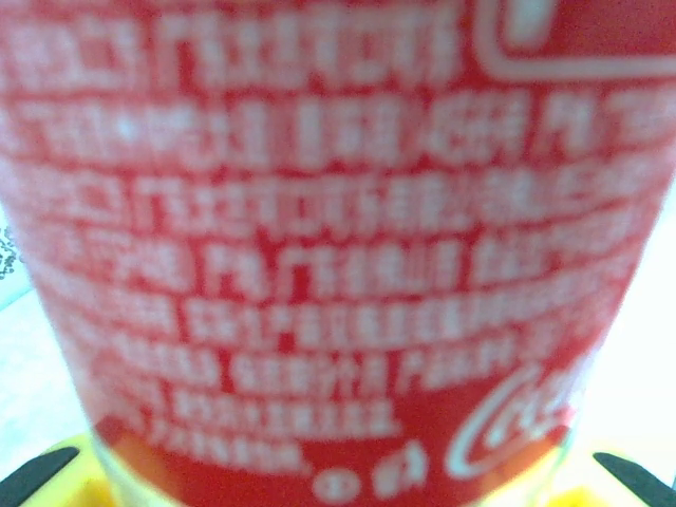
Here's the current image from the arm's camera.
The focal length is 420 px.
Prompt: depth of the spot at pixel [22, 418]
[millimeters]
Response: 457mm from the camera.

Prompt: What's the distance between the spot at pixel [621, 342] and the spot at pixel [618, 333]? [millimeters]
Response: 11mm or so.

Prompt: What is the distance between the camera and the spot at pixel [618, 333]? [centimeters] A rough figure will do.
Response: Roughly 42cm.

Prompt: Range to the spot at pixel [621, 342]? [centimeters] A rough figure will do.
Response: I'd say 42cm.

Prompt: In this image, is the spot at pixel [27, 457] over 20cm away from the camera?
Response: yes

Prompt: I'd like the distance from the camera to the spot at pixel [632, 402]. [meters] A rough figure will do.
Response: It's roughly 0.38m from the lens.

